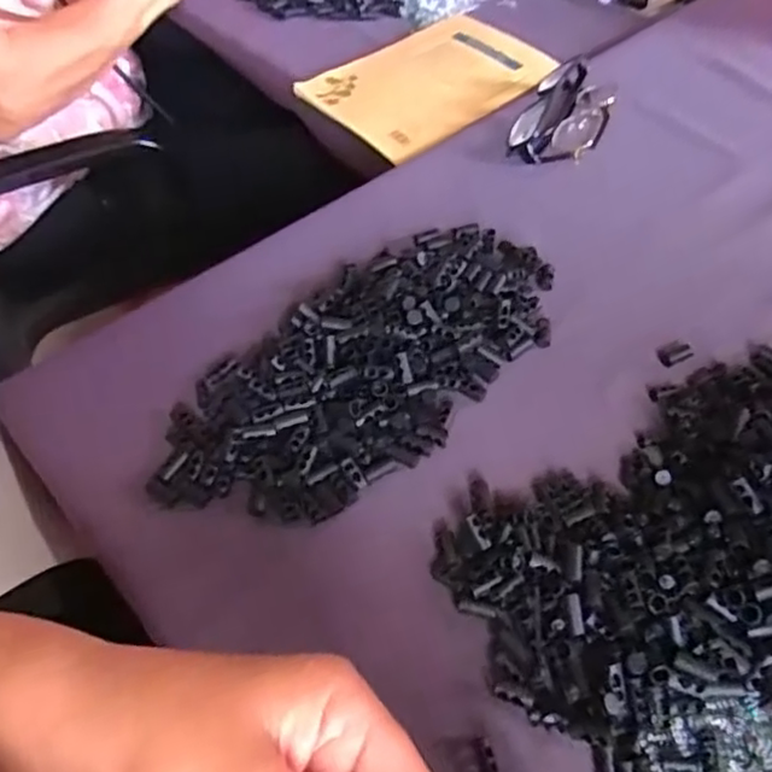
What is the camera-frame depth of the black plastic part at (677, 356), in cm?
43.5
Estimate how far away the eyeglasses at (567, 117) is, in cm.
57.9
